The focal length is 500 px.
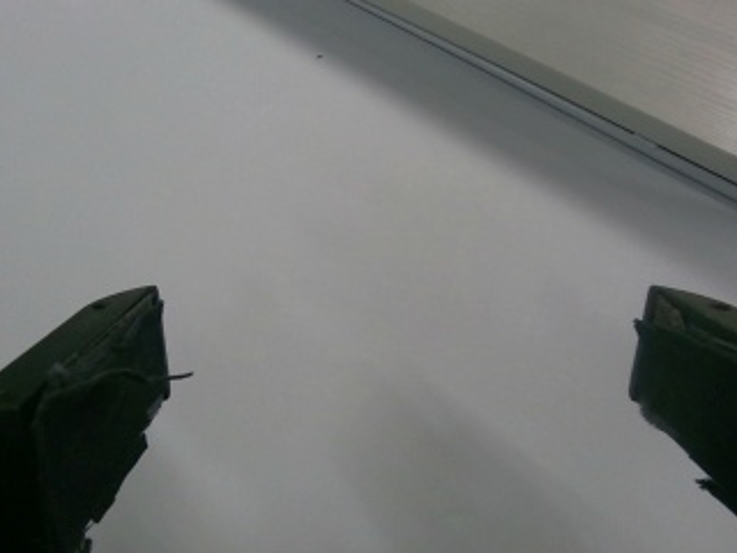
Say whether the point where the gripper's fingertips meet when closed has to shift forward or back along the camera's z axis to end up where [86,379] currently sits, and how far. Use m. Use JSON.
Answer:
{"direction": "back", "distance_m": 0.047}

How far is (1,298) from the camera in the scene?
0.165m

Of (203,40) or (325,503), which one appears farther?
(203,40)

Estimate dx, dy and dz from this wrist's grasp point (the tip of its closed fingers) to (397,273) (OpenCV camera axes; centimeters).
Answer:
(0.4, -0.8, 5.9)

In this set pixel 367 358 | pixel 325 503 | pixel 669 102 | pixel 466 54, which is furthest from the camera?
pixel 466 54

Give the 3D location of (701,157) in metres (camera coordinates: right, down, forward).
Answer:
(0.121, -0.043, 0.185)

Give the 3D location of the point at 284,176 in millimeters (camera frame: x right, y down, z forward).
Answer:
(-33, -39, 195)

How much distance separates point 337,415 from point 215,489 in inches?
1.51

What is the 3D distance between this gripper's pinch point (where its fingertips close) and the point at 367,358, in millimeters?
47

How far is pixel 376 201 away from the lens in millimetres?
189

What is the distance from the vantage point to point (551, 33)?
0.726ft

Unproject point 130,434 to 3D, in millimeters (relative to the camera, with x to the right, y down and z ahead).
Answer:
(-36, 24, 75)

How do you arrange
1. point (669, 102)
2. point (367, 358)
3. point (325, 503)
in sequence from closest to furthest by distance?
point (325, 503), point (367, 358), point (669, 102)

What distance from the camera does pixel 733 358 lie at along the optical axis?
0.233 feet

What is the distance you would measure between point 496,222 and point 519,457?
0.083 metres

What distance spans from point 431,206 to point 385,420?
0.270ft

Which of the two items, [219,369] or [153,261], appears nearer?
[219,369]

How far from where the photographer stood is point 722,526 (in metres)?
0.130

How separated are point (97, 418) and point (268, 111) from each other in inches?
6.83

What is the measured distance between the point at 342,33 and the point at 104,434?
22.9 centimetres

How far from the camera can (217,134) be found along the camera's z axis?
208 millimetres

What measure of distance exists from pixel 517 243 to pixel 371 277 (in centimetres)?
5.3

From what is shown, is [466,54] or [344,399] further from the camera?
[466,54]

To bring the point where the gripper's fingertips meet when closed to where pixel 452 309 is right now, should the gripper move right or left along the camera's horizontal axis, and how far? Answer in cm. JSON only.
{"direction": "right", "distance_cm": 2.2}

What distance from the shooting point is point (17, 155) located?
0.201 m

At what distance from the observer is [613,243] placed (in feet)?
0.584

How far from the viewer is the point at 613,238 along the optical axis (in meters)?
0.179
